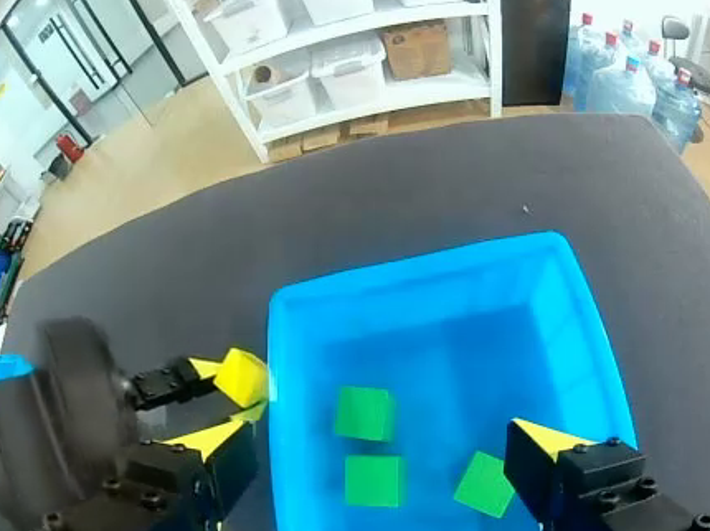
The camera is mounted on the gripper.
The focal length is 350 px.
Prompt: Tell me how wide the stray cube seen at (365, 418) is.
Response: About 3.2 centimeters

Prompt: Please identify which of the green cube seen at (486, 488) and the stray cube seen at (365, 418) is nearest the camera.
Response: The green cube

